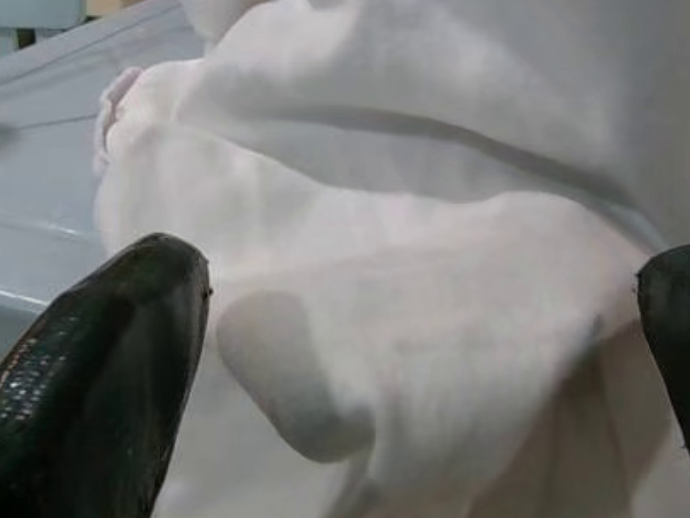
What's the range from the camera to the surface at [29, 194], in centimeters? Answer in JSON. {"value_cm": 23}
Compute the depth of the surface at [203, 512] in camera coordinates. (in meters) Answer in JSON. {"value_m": 0.13}
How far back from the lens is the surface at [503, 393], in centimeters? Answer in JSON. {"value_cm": 9}
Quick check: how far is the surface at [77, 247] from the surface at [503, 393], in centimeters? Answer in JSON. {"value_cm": 15}
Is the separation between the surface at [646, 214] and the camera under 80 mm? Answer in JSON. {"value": false}
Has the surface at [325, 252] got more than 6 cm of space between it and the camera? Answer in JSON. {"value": true}
